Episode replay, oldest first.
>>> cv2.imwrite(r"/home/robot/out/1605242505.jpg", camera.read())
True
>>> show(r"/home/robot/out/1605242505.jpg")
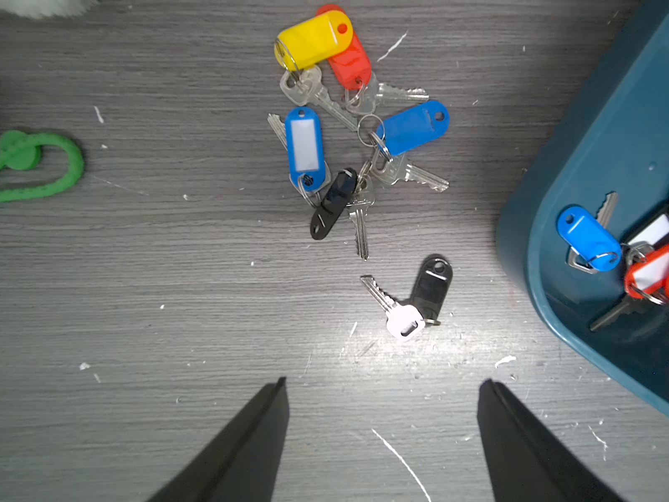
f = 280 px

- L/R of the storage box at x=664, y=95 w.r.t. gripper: right
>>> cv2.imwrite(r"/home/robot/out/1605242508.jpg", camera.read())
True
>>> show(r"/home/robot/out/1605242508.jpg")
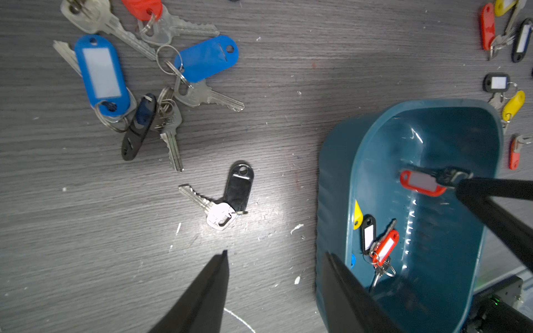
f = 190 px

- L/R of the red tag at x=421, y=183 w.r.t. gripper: right
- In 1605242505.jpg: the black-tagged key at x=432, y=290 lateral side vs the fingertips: right
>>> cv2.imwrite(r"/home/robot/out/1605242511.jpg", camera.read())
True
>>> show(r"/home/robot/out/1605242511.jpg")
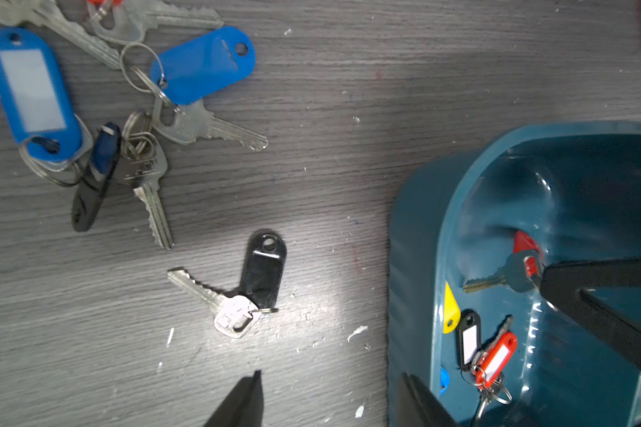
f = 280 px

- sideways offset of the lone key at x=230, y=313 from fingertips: 0.052 meters to the left
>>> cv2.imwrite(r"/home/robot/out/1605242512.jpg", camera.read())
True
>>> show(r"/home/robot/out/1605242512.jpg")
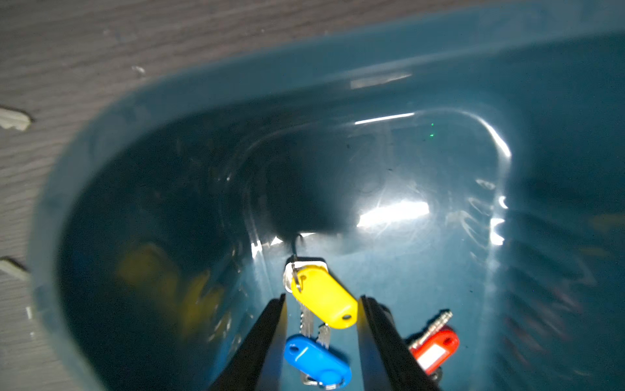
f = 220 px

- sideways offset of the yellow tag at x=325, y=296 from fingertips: 0.004 meters to the right
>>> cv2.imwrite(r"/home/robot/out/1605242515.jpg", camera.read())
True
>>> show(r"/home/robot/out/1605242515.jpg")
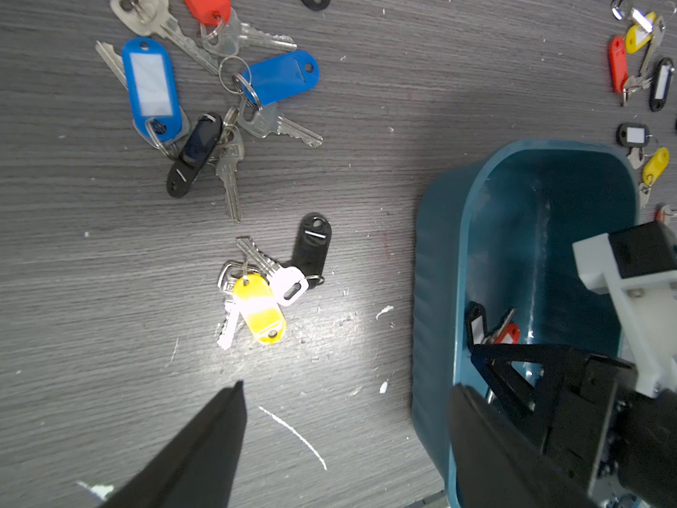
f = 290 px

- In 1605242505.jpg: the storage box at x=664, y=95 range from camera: 0.181 meters
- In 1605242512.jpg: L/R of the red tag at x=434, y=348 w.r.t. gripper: right
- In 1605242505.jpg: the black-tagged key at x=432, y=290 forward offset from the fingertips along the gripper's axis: 0.096 meters
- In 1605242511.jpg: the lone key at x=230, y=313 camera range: 0.156 meters
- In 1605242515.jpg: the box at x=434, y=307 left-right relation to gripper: right
